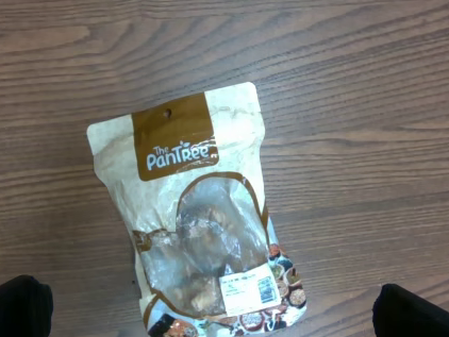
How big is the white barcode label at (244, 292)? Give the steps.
True size ≈ 4.8 cm
Edge pixels: (223, 299), (275, 283)
Size in the image = sqrt((275 - 223)^2 + (299 - 283)^2) = 54 px
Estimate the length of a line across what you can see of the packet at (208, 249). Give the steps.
True size ≈ 21.8 cm
Edge pixels: (167, 102), (233, 336)
Size in the image = sqrt((233 - 167)^2 + (336 - 102)^2) = 243 px
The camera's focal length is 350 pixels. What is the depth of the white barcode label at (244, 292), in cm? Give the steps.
Distance from the camera = focal length * true size / size in the image = 350 * 4.8 / 54 = 31.1 cm
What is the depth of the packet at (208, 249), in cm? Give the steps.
Distance from the camera = focal length * true size / size in the image = 350 * 21.8 / 243 = 31.4 cm
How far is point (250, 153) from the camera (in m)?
0.300
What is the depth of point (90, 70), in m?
0.311
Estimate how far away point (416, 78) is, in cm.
34.4
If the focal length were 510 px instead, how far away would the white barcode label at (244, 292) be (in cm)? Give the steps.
Distance from the camera = focal length * true size / size in the image = 510 * 4.8 / 54 = 45.3 cm
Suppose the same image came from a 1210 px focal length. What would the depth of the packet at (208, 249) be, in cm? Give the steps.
Distance from the camera = focal length * true size / size in the image = 1210 * 21.8 / 243 = 108.6 cm
